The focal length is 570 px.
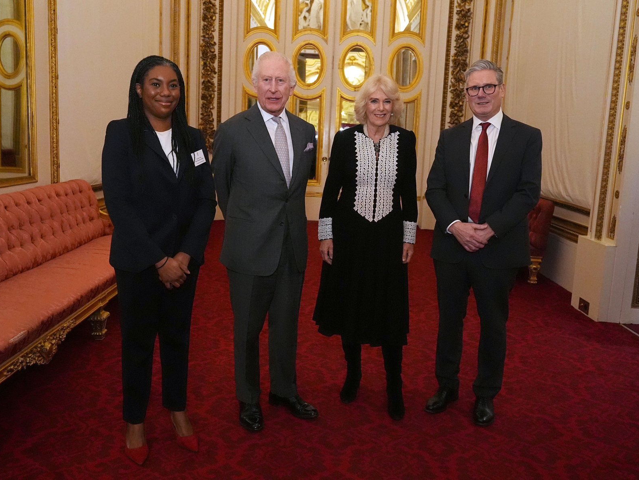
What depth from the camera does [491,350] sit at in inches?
108

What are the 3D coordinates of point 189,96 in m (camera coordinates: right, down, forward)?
(-1.89, -2.09, 8.38)

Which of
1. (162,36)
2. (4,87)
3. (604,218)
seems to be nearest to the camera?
(4,87)

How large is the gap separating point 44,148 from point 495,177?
350cm

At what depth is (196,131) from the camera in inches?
92.9

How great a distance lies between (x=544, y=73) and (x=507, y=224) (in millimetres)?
4454

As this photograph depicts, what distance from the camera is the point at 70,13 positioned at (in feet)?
15.4

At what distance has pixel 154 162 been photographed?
218 centimetres

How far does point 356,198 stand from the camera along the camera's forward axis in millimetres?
2662

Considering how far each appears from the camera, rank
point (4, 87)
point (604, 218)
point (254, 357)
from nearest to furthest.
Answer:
point (254, 357)
point (4, 87)
point (604, 218)

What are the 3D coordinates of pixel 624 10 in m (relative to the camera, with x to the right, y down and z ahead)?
(2.37, -1.78, 4.47)

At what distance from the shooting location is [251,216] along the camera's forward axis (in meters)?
2.51

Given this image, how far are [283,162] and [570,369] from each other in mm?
2282

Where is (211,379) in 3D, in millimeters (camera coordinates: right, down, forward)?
(-603, 779, 3204)

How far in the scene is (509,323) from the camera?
175 inches

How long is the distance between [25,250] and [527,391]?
3.19 m

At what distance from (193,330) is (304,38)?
6.14 m

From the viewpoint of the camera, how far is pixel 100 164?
18.6 ft

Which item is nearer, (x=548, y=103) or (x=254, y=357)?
(x=254, y=357)

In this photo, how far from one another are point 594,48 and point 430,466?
14.3 ft

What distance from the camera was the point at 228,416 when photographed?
2.78 meters

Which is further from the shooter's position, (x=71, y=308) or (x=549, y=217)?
(x=549, y=217)

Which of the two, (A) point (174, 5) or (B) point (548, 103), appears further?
(A) point (174, 5)
